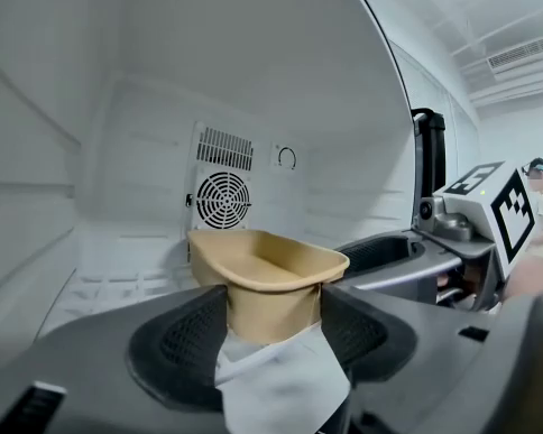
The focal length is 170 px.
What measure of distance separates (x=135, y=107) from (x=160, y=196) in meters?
0.112

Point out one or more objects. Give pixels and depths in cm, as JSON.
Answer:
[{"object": "tan container", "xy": [264, 260], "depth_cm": 17.5}]

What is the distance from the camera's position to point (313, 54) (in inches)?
4.26

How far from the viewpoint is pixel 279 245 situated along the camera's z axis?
0.173m

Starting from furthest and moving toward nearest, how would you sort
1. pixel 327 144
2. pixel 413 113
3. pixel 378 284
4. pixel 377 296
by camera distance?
1. pixel 327 144
2. pixel 413 113
3. pixel 378 284
4. pixel 377 296

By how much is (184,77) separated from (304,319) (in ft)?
0.819

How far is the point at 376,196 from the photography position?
0.241m

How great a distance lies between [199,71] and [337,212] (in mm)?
290

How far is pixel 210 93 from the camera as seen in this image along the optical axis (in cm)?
17.6

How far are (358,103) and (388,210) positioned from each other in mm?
160

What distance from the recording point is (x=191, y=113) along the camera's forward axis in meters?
0.186

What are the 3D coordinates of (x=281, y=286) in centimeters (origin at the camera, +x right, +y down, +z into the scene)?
(0.5, 3.6, 8.3)

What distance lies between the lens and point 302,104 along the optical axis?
7.44 inches

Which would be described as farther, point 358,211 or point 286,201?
point 286,201

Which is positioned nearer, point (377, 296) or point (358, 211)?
point (377, 296)

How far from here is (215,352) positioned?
0.075 m

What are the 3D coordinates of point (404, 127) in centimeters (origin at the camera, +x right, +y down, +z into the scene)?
(20.0, -13.1, 19.4)

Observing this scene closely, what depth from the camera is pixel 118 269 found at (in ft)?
0.513
